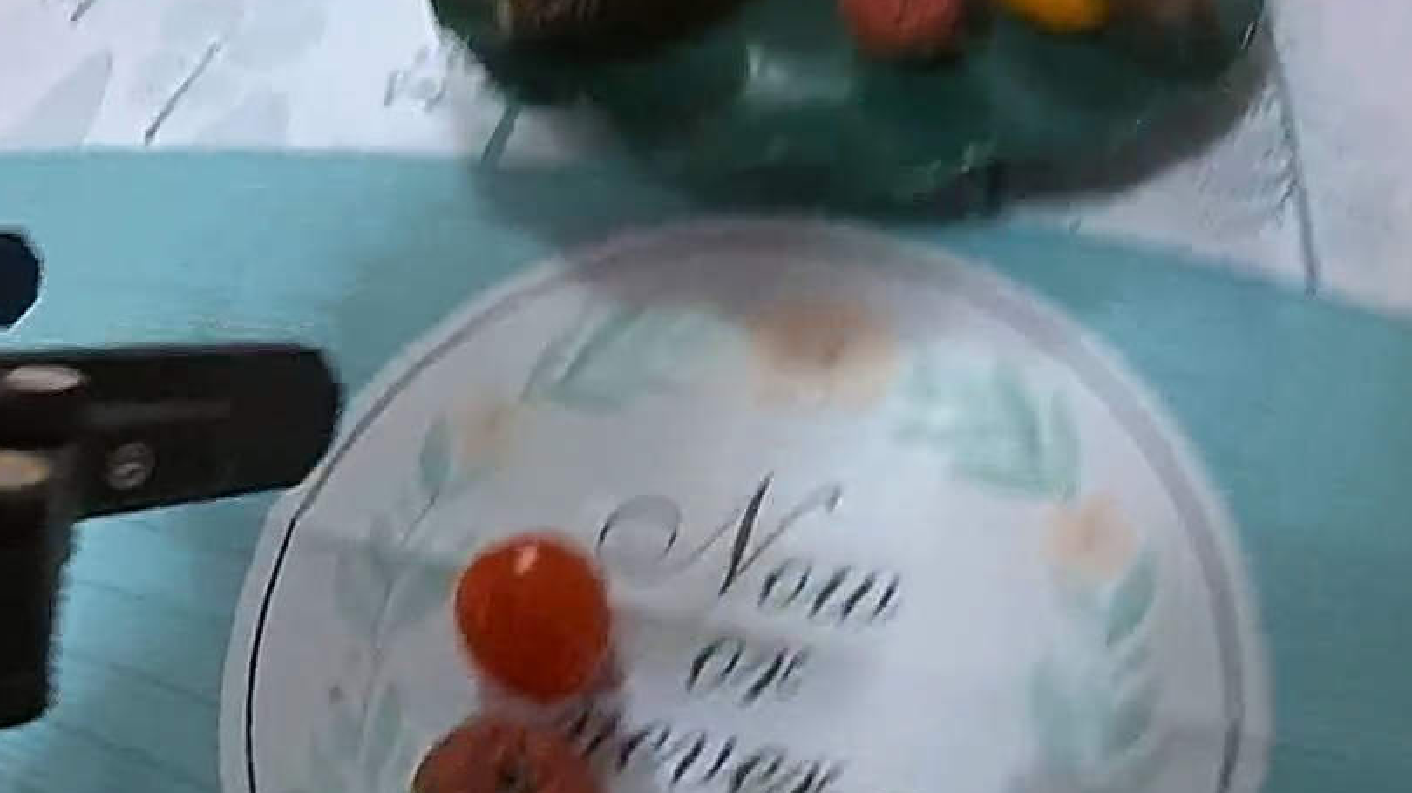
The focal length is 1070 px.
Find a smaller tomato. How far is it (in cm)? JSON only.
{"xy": [532, 605], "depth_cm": 18.2}
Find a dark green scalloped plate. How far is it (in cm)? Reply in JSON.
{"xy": [753, 103], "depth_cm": 25.0}
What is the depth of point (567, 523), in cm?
21.2
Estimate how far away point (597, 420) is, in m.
0.222
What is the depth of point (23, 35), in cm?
35.2
